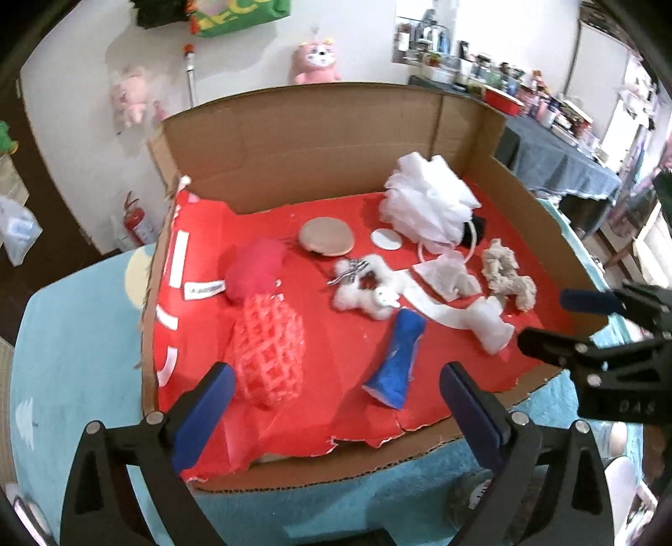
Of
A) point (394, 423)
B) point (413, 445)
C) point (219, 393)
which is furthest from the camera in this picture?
point (394, 423)

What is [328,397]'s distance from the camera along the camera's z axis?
0.563 feet

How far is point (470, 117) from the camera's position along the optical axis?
0.728 feet

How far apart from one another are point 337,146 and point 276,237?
0.377 ft

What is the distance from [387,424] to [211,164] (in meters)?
0.272

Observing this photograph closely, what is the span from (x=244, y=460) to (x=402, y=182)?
0.876ft

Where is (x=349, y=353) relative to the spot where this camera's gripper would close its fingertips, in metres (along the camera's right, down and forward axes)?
(0.010, 0.012, 0.059)

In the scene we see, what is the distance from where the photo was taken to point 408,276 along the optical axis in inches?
9.08

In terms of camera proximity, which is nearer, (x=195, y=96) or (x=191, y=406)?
(x=191, y=406)

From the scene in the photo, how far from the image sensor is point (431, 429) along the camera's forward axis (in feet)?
0.470

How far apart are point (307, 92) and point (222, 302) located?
0.198 metres

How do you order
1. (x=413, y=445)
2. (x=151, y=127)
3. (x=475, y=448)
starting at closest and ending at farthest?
(x=475, y=448)
(x=413, y=445)
(x=151, y=127)

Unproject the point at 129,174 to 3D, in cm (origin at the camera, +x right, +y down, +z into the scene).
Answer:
(-99.8, -56.6, 83.9)

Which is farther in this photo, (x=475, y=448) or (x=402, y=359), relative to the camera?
(x=402, y=359)

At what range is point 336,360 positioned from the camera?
18.7 centimetres

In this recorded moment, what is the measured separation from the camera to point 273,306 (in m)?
0.161

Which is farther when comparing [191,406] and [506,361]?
[506,361]

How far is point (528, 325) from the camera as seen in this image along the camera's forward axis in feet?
0.673

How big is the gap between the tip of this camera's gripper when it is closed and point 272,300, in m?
0.062

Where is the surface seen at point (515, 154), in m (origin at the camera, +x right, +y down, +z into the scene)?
(0.495, -0.379, 0.509)

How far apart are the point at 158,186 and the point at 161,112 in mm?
408

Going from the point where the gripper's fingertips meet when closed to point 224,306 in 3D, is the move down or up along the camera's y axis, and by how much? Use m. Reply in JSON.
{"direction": "up", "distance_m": 0.023}

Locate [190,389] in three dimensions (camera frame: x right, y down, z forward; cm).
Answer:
(-10.0, 6.7, 14.6)

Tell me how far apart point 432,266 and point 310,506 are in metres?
0.221

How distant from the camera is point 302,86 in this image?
172mm

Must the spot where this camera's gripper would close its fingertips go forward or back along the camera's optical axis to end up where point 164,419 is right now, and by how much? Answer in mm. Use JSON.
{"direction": "back", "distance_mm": 67}

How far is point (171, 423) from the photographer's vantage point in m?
0.063
